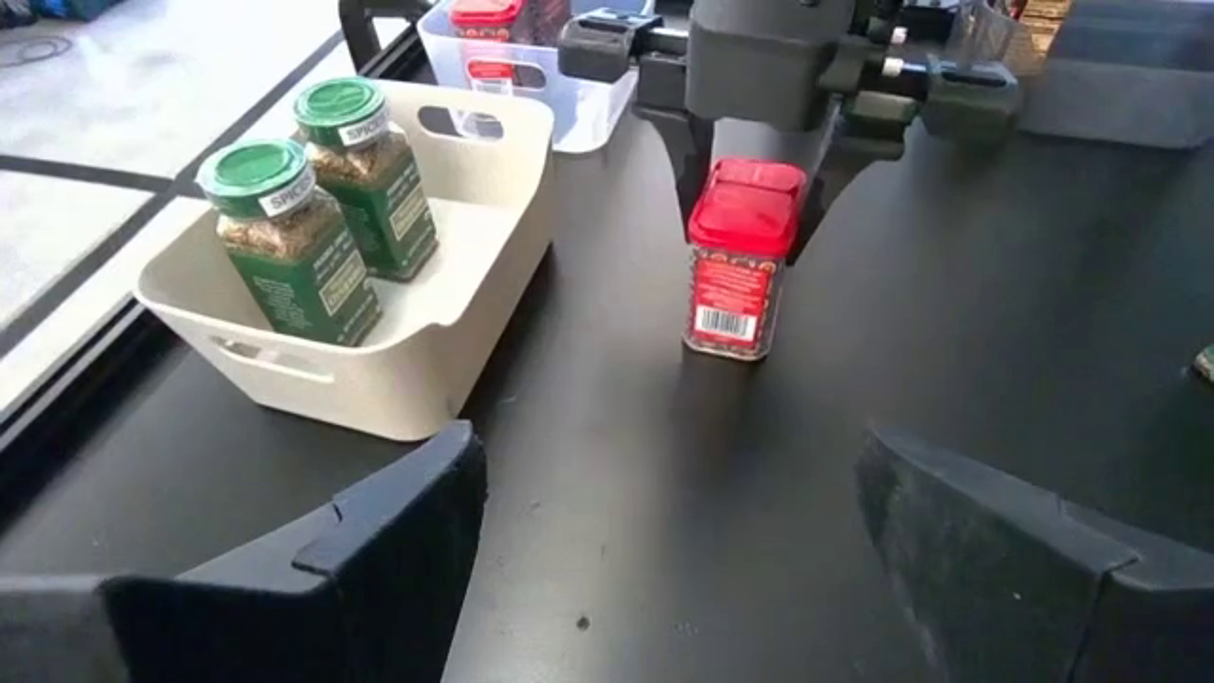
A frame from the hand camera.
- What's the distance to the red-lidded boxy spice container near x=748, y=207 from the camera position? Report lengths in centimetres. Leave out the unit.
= 28.2
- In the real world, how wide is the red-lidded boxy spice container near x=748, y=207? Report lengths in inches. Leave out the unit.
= 1.7
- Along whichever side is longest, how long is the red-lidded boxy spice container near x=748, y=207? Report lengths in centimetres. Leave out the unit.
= 9.8
